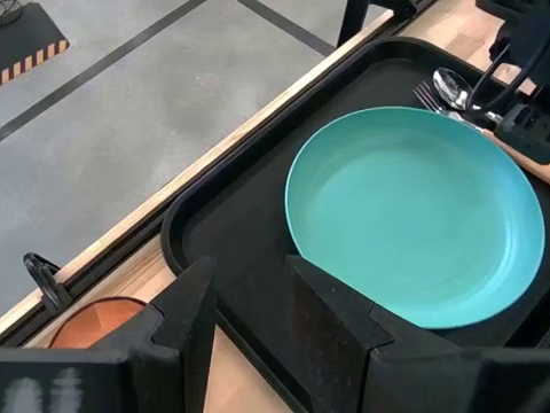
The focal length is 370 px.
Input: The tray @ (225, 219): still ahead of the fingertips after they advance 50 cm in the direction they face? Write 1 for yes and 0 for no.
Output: 0
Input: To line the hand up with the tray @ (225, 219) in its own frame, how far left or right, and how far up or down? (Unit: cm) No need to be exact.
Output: Left by 1 cm, down by 10 cm.
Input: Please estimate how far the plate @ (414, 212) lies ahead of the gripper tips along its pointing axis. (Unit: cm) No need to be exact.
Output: 29 cm.
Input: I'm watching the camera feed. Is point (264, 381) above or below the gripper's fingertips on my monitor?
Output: Below.
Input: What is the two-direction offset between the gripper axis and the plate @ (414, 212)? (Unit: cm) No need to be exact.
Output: Right by 20 cm, down by 9 cm.
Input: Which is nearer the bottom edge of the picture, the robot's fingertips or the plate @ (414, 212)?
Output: The robot's fingertips.
